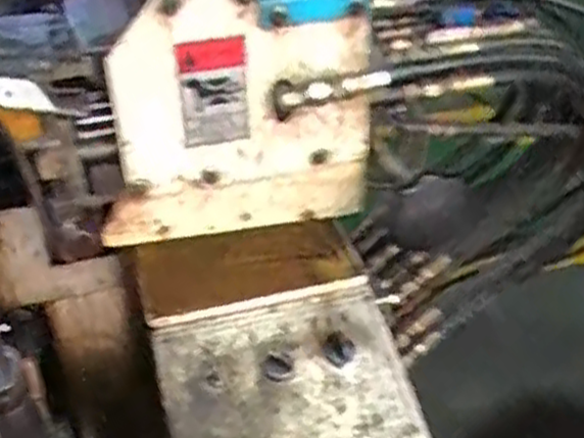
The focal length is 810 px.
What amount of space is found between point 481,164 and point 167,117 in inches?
13.01

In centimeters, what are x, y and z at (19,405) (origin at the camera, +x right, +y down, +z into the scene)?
(-24.5, 16.8, 71.5)

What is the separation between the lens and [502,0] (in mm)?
725

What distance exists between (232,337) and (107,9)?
33.2cm

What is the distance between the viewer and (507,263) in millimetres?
900

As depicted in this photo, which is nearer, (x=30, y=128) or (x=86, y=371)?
(x=30, y=128)

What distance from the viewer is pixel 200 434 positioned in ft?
2.40

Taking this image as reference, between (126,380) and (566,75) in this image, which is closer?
(566,75)

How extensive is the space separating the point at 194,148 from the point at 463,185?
29.9 cm

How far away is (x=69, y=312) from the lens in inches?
39.57

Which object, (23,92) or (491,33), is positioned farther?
(491,33)

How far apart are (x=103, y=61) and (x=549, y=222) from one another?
1.669 feet

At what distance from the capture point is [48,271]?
94.8cm

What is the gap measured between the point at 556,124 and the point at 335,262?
0.27 m

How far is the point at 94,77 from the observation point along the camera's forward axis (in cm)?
64.3

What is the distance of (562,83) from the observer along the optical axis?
773 mm

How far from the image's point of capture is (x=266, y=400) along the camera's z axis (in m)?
0.76

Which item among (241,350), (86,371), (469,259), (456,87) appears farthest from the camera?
(86,371)

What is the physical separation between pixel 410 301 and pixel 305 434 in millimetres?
224

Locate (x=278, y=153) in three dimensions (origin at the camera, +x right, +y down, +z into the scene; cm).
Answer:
(-1.2, -5.4, 67.4)

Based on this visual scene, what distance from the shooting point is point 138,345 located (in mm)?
1116

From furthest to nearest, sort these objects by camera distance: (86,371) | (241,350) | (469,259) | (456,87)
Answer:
(86,371) → (469,259) → (241,350) → (456,87)

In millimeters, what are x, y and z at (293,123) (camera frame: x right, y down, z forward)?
(1, -77, 657)
